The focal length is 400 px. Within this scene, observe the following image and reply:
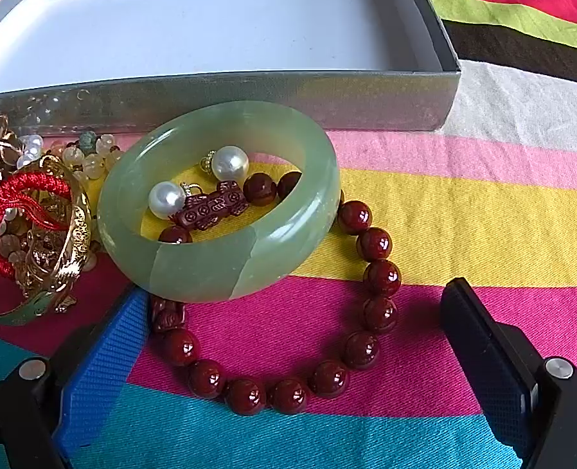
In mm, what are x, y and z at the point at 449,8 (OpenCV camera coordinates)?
(104, -143, 208)

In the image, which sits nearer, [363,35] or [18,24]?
[363,35]

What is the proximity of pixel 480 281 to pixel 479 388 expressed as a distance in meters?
0.04

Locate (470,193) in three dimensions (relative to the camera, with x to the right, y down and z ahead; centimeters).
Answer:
(6.8, -1.4, 13.7)

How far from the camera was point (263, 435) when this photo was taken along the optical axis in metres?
0.10

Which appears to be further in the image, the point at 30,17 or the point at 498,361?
the point at 30,17

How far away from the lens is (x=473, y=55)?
0.18m

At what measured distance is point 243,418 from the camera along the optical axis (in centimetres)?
10.2

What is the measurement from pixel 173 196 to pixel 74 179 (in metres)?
0.03

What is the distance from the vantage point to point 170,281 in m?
0.10

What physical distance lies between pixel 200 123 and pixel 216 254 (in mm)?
58

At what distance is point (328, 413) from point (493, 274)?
0.230 ft

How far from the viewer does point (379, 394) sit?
4.10 inches

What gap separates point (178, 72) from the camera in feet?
0.57

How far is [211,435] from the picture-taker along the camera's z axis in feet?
0.33

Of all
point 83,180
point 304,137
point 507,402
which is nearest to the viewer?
point 507,402

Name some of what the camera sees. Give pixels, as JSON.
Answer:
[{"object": "red bead bracelet", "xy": [359, 274]}]

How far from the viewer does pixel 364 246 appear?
121mm
